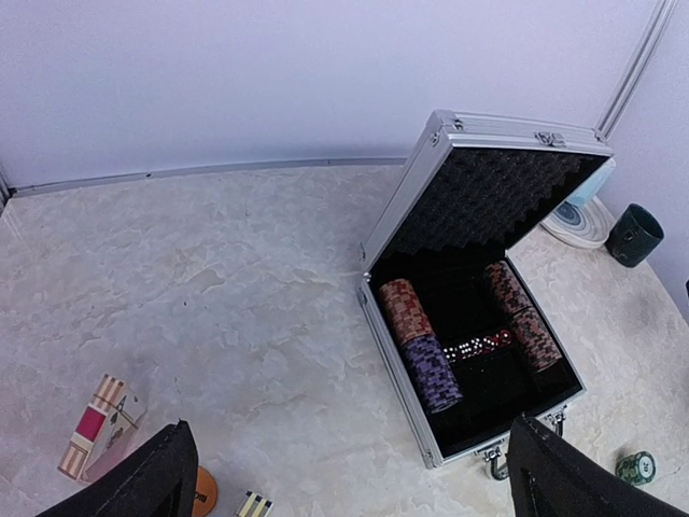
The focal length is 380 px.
the surface at 52,399 distance to camera (meters) = 0.277
line length the surface at 102,167 to the surface at 596,421 (meters) = 0.766
the surface at 201,181 distance from viewpoint (meters) = 0.506
the surface at 299,64 observed depth (meters) = 0.469
distance from camera to the surface at 346,222 (meters) = 0.499
which farther the surface at 159,141 vs the surface at 596,421 = surface at 159,141
the surface at 102,167 camera depth (meters) = 0.490
